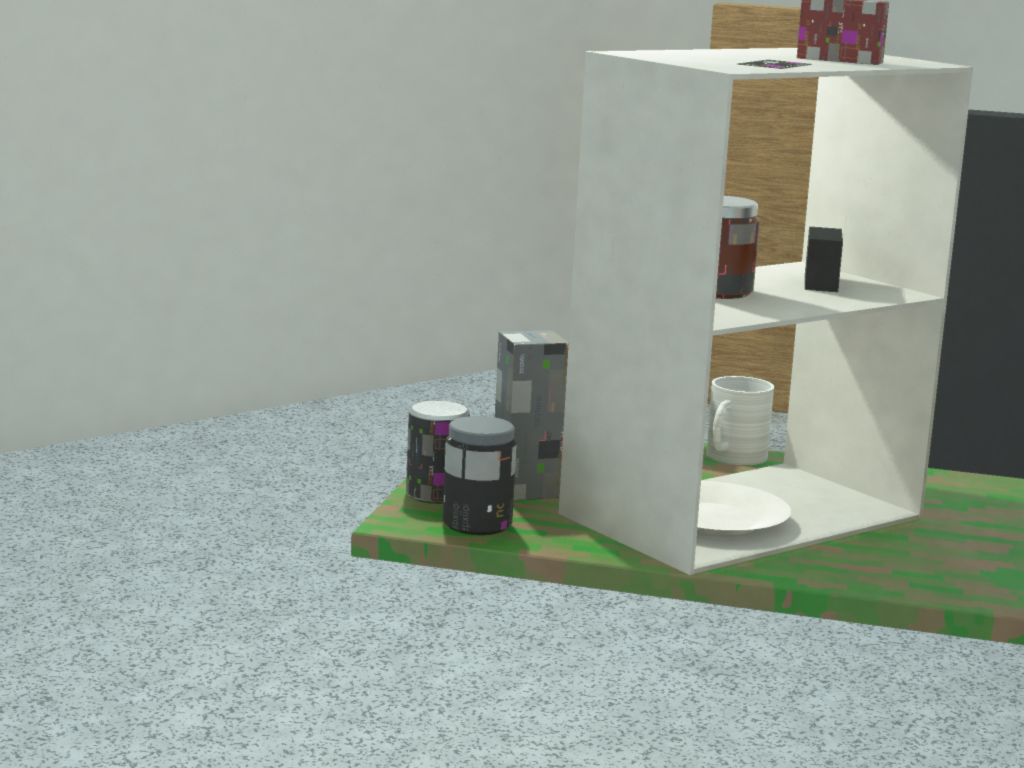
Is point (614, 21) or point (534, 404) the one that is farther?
point (614, 21)

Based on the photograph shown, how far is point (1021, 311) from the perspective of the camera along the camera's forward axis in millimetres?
4225

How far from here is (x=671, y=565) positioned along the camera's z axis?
2.06 meters

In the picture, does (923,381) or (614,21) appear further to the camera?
(614,21)

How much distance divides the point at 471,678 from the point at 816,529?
4.080 feet

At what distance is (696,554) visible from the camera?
208.8 cm

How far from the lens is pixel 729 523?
7.165ft

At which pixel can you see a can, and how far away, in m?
(429, 448), 2.209 m

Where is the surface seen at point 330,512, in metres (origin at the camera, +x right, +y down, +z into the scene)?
(-0.403, 0.285, 4.122)

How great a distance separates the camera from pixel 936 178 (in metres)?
2.18

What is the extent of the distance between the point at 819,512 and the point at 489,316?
313.5 centimetres

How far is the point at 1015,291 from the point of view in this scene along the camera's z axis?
421.7cm

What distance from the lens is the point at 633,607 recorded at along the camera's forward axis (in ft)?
12.03

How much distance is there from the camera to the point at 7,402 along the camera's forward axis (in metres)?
4.39

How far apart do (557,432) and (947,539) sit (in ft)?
1.57

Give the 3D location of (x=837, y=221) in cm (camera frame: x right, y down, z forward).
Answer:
(40.6, -20.2, 231.2)

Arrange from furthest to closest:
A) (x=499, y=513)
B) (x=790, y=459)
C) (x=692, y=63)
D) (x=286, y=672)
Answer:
(x=286, y=672) → (x=790, y=459) → (x=499, y=513) → (x=692, y=63)

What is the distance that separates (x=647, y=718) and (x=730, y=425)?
91.2cm
